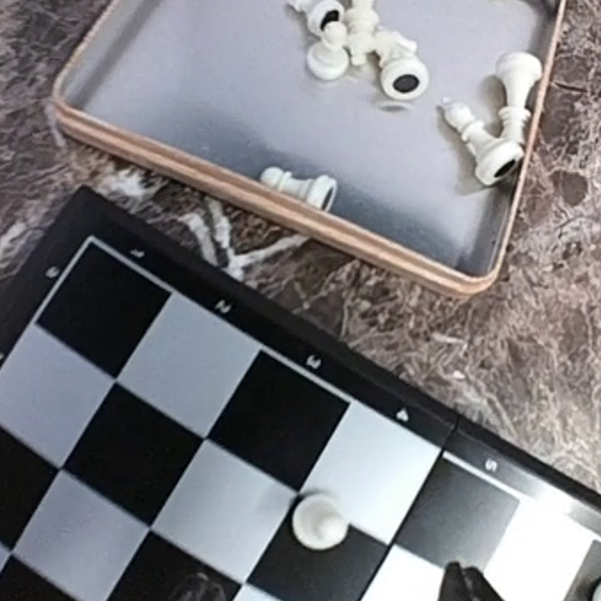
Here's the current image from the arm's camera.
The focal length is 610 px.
A grasp on the rounded pawn at (318, 522) requires a jaw opening of about 14mm.
